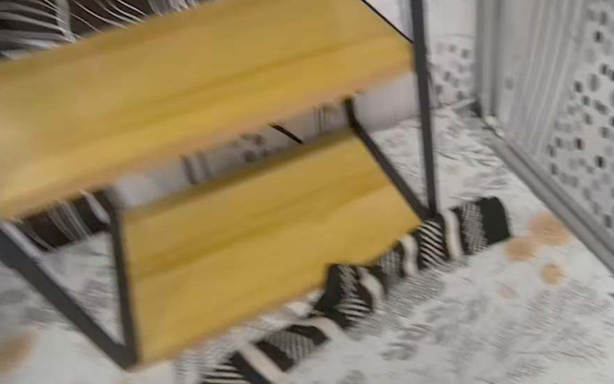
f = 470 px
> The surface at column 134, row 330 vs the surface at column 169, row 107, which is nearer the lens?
The surface at column 169, row 107.
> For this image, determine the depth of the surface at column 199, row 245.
About 50.1 centimetres.
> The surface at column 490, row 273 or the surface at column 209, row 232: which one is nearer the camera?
The surface at column 490, row 273.
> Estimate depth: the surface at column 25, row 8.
About 48.9 centimetres.
